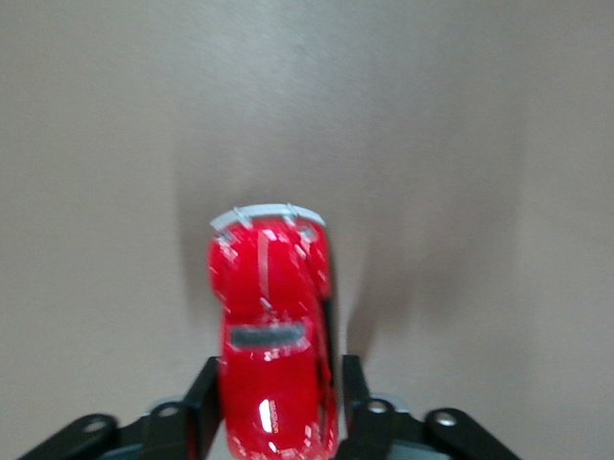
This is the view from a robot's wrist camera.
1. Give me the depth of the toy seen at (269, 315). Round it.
13 centimetres
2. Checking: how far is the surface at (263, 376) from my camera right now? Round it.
13 centimetres
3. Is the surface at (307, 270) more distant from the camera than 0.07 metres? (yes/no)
yes
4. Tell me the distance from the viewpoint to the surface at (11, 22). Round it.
15 centimetres
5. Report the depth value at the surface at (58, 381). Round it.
16 centimetres
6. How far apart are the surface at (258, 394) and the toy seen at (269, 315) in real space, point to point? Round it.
3 centimetres
